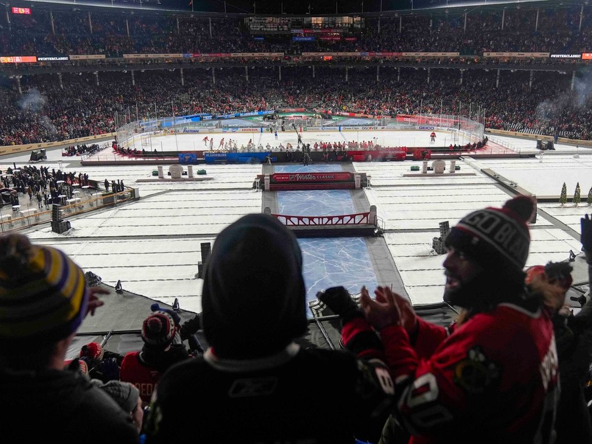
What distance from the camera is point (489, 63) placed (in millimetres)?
63524

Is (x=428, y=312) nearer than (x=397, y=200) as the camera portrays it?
Yes

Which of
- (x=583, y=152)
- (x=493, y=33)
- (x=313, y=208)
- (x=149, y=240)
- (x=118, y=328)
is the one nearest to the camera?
(x=118, y=328)

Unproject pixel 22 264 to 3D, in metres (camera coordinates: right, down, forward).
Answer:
(-1.04, 0.16, 1.98)

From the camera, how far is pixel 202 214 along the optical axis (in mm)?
25829

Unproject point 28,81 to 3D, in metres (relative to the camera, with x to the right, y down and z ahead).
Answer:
(-30.98, -16.26, 60.33)

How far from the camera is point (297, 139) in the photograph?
160 ft

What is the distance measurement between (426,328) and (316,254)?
1682 cm

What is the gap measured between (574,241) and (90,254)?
1969 centimetres

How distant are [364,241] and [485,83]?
53.9 meters

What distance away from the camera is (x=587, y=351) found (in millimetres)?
3130

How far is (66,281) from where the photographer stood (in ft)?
6.75

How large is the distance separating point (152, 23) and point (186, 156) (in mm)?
45708

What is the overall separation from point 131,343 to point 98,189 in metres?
24.8

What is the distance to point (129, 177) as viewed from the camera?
35285 mm

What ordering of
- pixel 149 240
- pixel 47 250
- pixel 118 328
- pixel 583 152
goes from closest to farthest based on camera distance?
pixel 47 250 → pixel 118 328 → pixel 149 240 → pixel 583 152

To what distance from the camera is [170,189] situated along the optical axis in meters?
31.7

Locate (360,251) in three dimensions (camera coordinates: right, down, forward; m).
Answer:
(2.55, 1.17, 20.06)

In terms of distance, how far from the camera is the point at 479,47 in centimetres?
6628

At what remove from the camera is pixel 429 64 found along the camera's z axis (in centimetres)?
6995

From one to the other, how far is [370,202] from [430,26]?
2385 inches

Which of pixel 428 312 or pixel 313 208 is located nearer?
pixel 428 312

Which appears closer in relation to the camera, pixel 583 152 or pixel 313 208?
pixel 313 208
